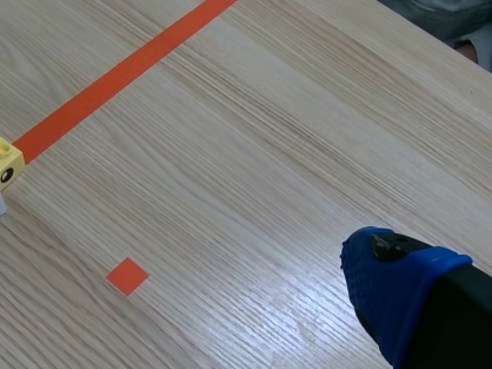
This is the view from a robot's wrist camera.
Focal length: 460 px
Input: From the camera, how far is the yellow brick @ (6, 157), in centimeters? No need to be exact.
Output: 30 cm
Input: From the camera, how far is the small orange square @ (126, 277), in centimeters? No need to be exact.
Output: 31 cm
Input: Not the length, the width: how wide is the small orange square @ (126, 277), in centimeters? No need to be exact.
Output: 2 cm
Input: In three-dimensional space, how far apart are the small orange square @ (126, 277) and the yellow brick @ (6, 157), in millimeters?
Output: 111 mm
